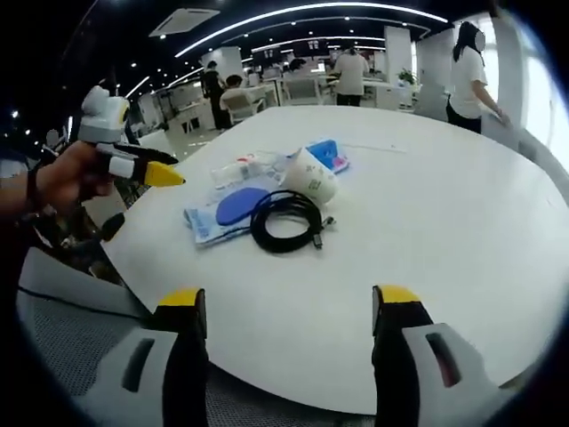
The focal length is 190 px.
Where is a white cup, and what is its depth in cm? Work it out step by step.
Pixel: (307, 177)
Edge pixels: (304, 195), (320, 162)
Size in pixels = √((320 - 304)² + (195 - 162)²) = 37 px
Actual size ≈ 5.8 cm
Distance = focal length · actual size / size in pixels = 190 · 5.8 / 37 = 29.8 cm
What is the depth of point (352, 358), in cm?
13.9
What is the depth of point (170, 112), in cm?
410.0
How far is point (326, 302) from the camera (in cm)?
19.6
